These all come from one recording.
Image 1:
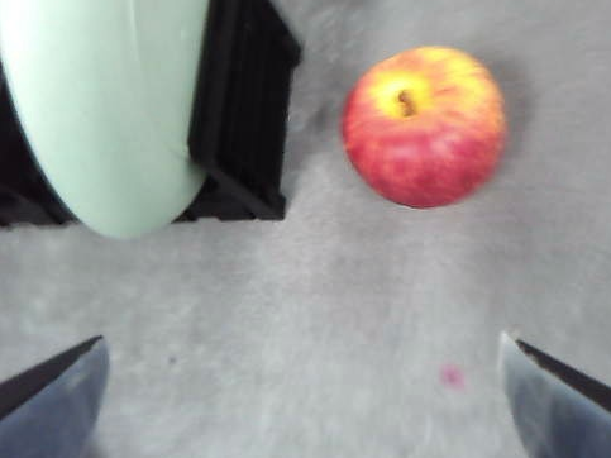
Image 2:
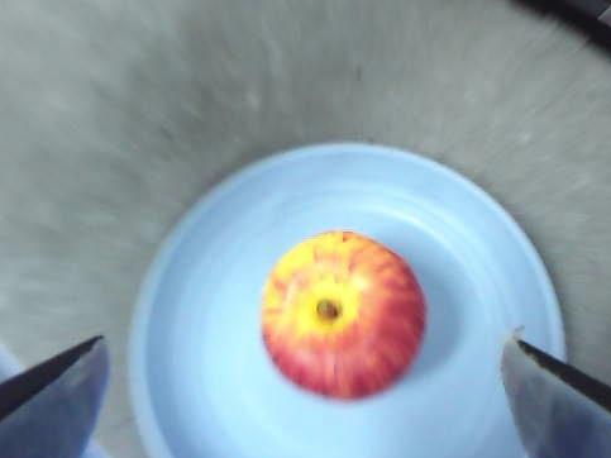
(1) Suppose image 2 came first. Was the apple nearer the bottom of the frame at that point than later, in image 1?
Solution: Yes
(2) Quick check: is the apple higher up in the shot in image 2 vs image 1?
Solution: No
